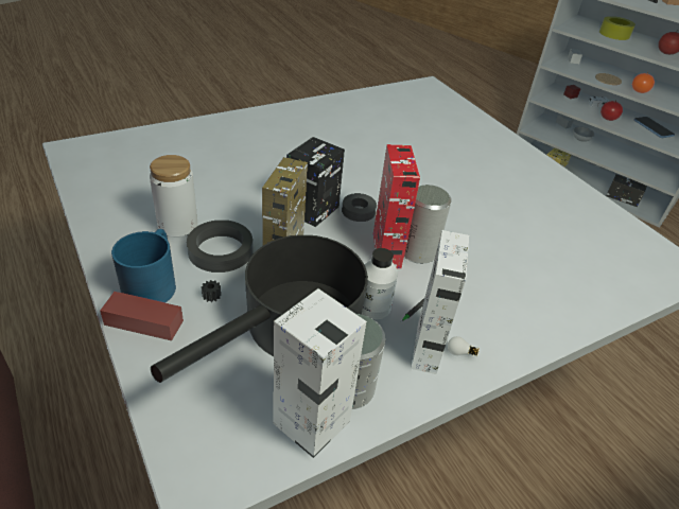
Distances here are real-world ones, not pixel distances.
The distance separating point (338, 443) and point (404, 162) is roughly 41.5 cm.
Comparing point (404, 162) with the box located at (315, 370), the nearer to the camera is the box located at (315, 370).
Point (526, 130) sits 243.9 cm from the camera.
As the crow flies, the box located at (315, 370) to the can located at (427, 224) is 40.1 cm.
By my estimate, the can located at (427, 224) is 91.1 cm from the camera.
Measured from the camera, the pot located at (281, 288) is 89.4 cm away.
